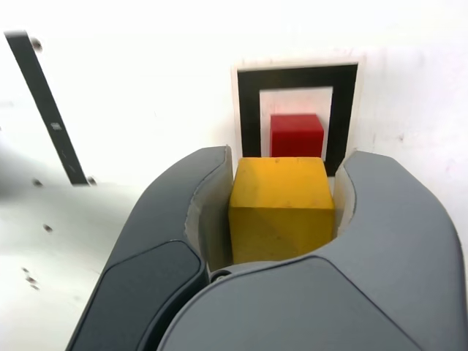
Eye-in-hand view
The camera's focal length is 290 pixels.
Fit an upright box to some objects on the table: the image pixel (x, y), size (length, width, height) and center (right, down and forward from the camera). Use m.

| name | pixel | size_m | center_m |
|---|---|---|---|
| red cube | [302, 135] | [0.039, 0.024, 0.041] | [0.050, -0.036, 0.241] |

